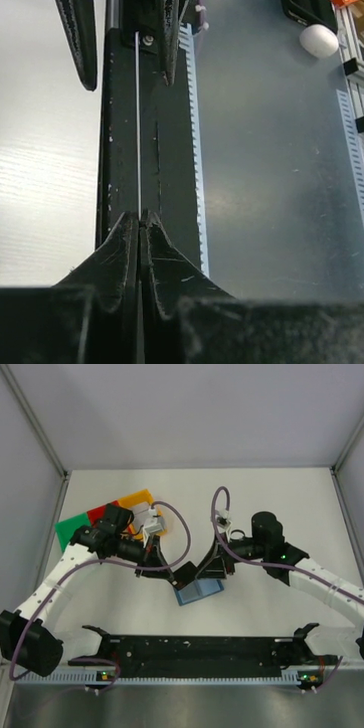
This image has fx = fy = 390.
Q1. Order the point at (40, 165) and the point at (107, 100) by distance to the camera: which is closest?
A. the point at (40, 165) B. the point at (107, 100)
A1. A

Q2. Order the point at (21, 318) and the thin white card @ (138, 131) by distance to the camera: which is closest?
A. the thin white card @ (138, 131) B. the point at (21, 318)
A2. B

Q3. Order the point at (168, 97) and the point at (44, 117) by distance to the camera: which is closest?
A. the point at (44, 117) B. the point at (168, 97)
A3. A

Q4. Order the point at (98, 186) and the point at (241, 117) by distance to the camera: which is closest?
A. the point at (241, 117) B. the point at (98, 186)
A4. B

